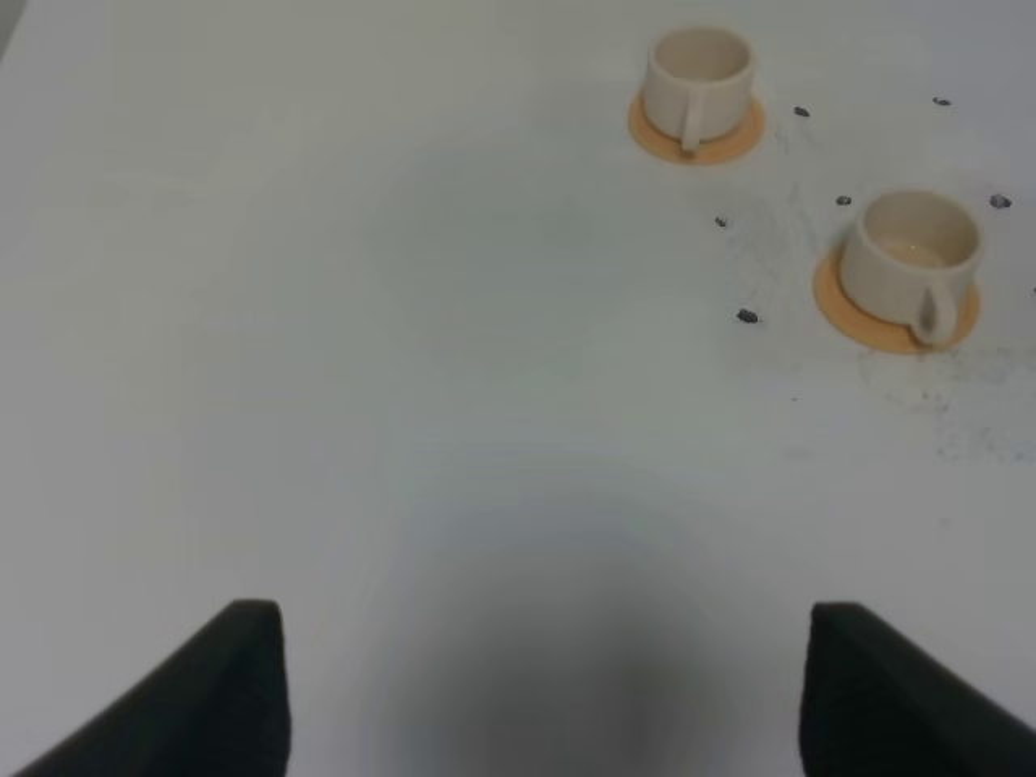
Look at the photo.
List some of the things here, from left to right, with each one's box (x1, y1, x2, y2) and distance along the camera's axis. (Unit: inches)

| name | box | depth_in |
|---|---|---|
| round orange coaster | [628, 92, 766, 165] | 20.2 |
| beige ceramic cup | [643, 28, 756, 151] | 19.0 |
| round orange coaster | [814, 246, 981, 355] | 17.6 |
| beige ceramic cup | [840, 191, 983, 345] | 17.6 |

